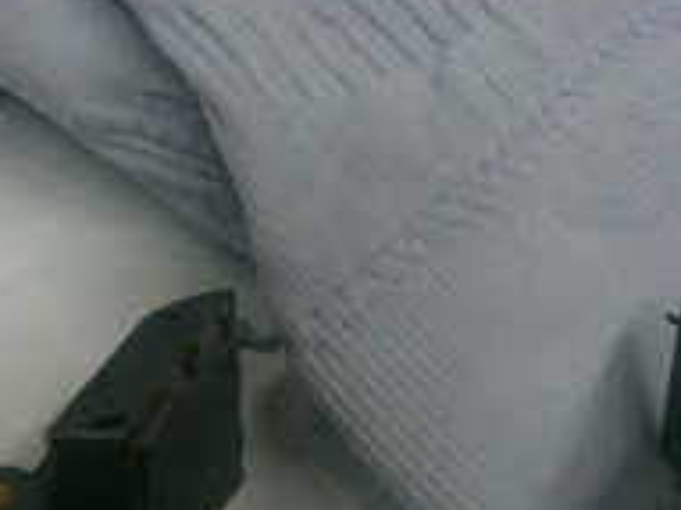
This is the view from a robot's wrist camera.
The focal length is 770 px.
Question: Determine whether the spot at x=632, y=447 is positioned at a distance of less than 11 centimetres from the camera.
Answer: yep

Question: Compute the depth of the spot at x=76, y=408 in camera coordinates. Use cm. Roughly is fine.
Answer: 7 centimetres

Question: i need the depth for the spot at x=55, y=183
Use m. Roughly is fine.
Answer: 0.12 metres

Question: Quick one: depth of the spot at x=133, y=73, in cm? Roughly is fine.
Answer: 10 centimetres

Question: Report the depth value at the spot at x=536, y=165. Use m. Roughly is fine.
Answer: 0.11 metres

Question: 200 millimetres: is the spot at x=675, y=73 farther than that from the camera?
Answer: nope

